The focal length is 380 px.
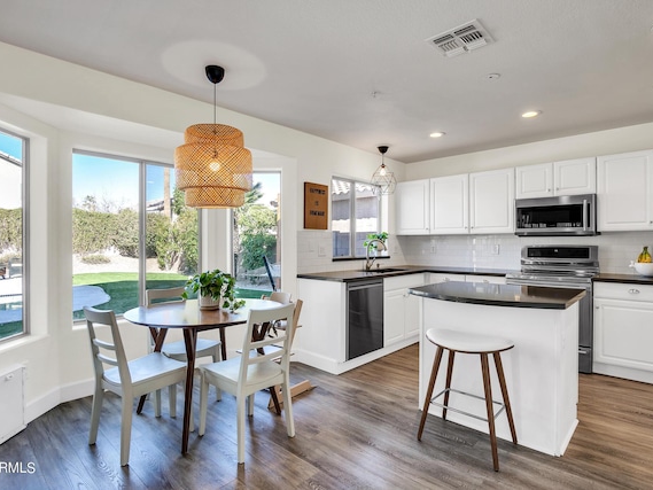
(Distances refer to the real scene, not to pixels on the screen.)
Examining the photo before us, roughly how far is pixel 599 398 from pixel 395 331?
1.96 m

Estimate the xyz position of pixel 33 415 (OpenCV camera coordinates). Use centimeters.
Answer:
(-213, 124, 274)

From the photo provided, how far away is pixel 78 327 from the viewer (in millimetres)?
3197

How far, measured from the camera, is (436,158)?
18.2 feet

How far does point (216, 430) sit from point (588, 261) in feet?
13.5

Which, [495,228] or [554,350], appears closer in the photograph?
[554,350]

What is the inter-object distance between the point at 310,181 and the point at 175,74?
6.23 feet

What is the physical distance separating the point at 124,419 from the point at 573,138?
200 inches

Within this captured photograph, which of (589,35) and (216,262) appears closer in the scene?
(589,35)

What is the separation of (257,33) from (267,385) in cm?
217

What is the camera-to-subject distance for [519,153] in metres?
4.82

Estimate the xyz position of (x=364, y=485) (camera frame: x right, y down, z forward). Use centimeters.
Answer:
(20, 129, 204)

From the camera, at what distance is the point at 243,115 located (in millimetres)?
3670

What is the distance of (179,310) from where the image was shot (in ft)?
9.24

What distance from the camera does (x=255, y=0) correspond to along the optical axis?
77.3 inches

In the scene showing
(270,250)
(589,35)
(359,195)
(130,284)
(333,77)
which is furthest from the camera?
(359,195)

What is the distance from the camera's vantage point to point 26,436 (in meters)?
2.50

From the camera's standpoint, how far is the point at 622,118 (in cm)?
383

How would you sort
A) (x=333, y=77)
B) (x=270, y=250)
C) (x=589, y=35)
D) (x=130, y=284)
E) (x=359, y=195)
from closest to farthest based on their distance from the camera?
(x=589, y=35)
(x=333, y=77)
(x=130, y=284)
(x=270, y=250)
(x=359, y=195)

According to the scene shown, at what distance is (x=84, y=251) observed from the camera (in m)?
3.35

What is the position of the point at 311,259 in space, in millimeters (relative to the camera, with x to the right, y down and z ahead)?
(-174, 171, 4396)

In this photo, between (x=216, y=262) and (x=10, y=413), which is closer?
(x=10, y=413)

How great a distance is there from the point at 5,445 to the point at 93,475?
80 centimetres
